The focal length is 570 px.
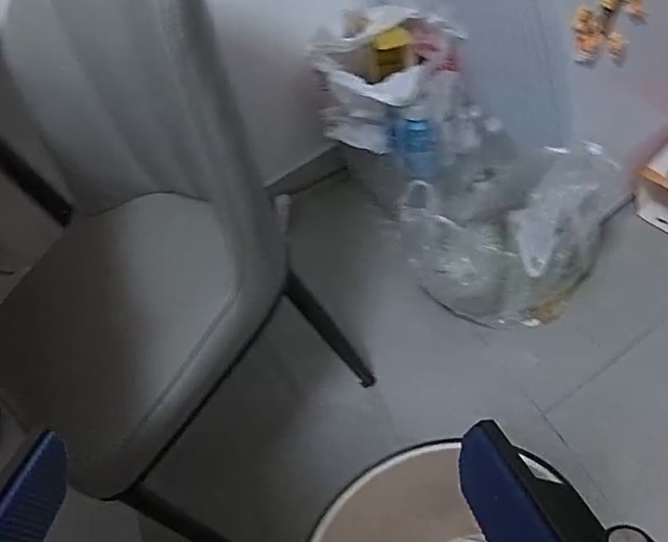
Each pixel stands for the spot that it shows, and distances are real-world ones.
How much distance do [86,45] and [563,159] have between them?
716 mm

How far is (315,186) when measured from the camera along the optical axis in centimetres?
140.5

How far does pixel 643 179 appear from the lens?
98.5 cm

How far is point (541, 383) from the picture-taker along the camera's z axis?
2.925 ft

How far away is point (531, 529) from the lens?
0.083 m

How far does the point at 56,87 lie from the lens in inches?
29.12

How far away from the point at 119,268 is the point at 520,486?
0.729 meters

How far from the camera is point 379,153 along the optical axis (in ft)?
3.445

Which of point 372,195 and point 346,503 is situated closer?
point 346,503

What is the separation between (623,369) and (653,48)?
1.789 feet

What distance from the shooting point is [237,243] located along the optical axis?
61.8 centimetres

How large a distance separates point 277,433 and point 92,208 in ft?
1.676

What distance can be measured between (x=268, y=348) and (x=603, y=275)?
0.665 metres

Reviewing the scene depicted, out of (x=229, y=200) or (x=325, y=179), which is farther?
(x=325, y=179)

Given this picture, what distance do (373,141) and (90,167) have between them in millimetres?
499

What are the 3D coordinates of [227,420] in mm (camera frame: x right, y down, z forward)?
(-200, 286, 1049)

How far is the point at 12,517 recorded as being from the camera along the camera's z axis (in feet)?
0.256

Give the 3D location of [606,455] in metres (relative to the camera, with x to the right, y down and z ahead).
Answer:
(0.424, 0.277, 0.774)

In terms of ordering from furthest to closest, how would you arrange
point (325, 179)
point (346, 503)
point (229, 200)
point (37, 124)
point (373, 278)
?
point (325, 179) > point (373, 278) > point (37, 124) > point (229, 200) > point (346, 503)

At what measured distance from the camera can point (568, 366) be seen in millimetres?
893

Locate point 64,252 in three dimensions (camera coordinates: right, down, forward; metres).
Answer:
(-0.419, -0.029, 0.822)

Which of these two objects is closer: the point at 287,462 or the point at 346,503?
the point at 346,503

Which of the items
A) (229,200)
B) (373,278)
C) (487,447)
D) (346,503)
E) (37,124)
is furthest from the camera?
(373,278)
